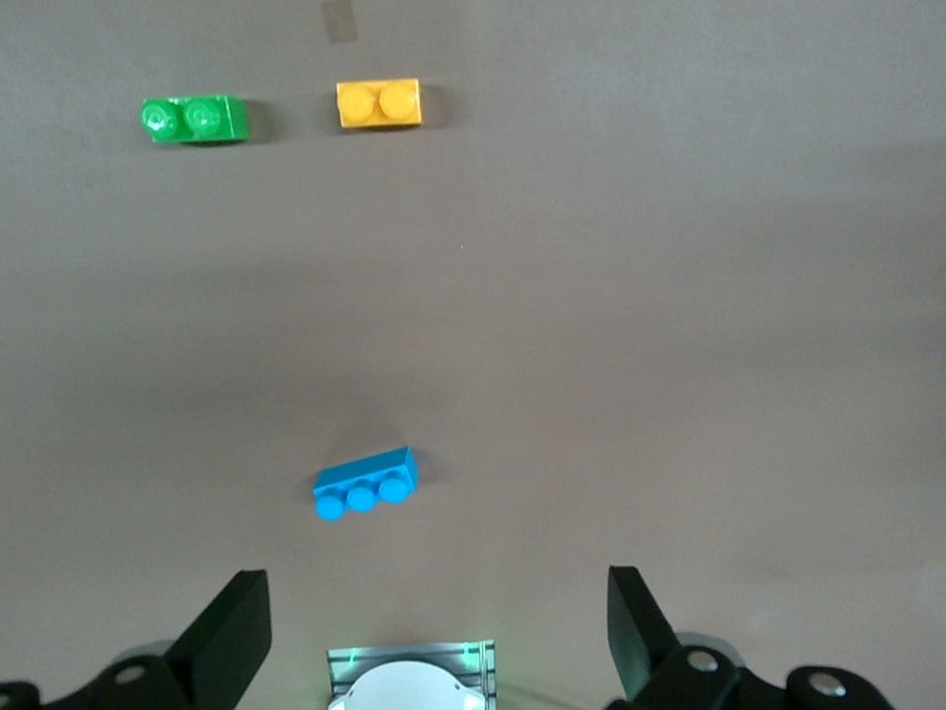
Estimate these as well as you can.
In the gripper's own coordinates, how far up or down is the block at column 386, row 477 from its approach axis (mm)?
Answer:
down by 84mm
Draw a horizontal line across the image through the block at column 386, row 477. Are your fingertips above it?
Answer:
no
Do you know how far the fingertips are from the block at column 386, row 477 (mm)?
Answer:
about 401mm
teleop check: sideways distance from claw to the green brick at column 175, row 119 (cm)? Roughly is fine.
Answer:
left by 22cm
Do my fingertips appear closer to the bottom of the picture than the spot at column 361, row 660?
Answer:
no
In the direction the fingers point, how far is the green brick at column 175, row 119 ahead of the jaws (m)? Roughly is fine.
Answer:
about 0.28m
